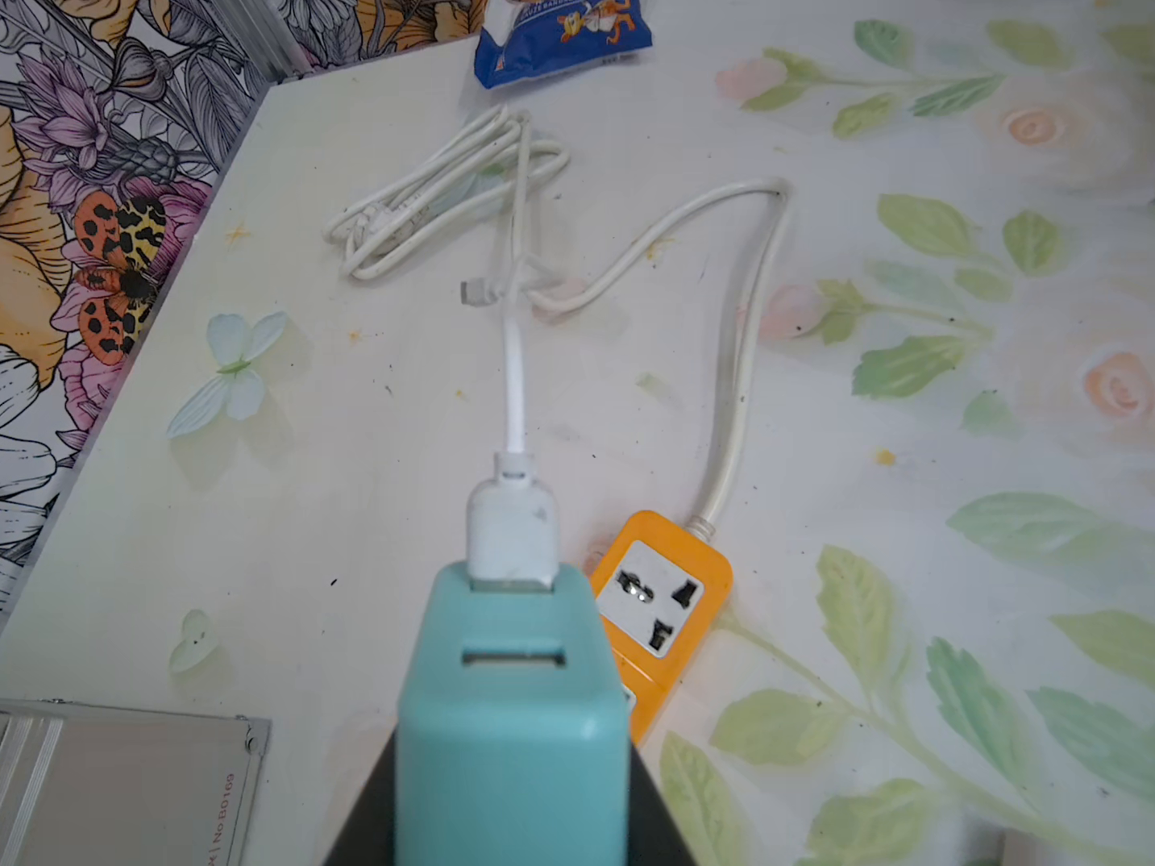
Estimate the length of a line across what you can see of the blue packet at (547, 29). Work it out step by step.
Real size: about 13.3 cm
Edges: (478, 41), (641, 14)
Apparent size = sqrt((641 - 478)^2 + (41 - 14)^2) = 165 px
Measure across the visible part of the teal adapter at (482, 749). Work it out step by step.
Real size: about 2.7 cm
Edges: (396, 748), (630, 752)
Apparent size = sqrt((630 - 396)^2 + (752 - 748)^2) = 234 px
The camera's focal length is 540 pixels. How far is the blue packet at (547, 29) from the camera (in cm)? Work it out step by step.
Depth = focal length * real size / apparent size = 540 * 13.3 / 165 = 43.5 cm
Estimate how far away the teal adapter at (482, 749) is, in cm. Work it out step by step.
Depth = focal length * real size / apparent size = 540 * 2.7 / 234 = 6.2 cm
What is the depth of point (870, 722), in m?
0.21
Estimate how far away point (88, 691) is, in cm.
33.5
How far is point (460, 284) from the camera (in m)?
0.38
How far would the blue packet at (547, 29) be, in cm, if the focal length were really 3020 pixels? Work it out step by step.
Depth = focal length * real size / apparent size = 3020 * 13.3 / 165 = 243.4 cm
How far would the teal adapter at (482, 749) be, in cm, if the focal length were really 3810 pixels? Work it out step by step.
Depth = focal length * real size / apparent size = 3810 * 2.7 / 234 = 44.0 cm
